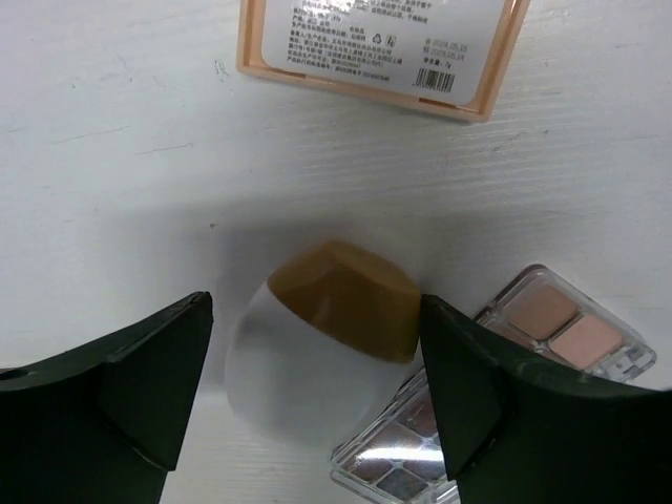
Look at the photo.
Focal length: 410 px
Input: How far apart are the spot at pixel 634,347 and the spot at pixel 375,299 in real space, point to point in m? Round it.
Output: ~0.09 meters
Input: Find the distance between the spot at pixel 516,443 and the spot at pixel 499,39. Measure in m. Round it.
Output: That's roughly 0.09 meters.
Input: distance camera the spot at pixel 449,153
Measure in m. Round it.
Output: I'd estimate 0.12 meters.
Input: Give the 3D distance separating the spot at pixel 449,153 and the spot at pixel 441,266. Measure in m. Round it.
Output: Roughly 0.04 meters in a straight line.
